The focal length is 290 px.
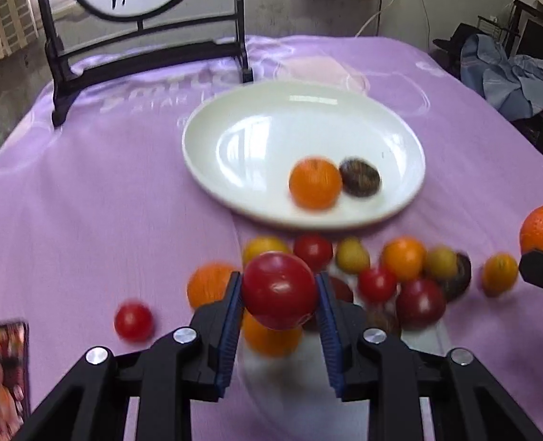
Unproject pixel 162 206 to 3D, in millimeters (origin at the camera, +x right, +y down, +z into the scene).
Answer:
(-103, -12, 264)

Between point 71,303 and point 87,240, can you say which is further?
point 87,240

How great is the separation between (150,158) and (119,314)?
7.62 inches

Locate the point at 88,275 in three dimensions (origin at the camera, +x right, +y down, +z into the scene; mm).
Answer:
(-157, 49, 214)

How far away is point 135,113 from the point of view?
0.367 metres

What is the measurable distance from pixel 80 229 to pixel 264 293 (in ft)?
0.767

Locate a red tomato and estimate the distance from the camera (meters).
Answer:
[278, 290], 0.101 meters

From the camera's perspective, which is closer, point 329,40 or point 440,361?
point 440,361

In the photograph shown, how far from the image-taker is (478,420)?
41 mm

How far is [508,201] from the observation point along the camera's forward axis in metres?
0.264

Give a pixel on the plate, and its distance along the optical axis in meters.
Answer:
(236, 124), 0.334 meters

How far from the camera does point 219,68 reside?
1.514 ft

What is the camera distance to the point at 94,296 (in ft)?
0.664

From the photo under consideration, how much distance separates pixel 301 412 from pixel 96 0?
610 millimetres

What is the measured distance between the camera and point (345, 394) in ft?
0.217

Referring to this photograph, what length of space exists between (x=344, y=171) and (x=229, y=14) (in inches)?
13.65

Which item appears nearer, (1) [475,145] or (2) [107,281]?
(2) [107,281]

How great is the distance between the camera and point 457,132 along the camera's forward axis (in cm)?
34.7

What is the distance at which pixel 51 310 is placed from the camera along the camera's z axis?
0.621 feet
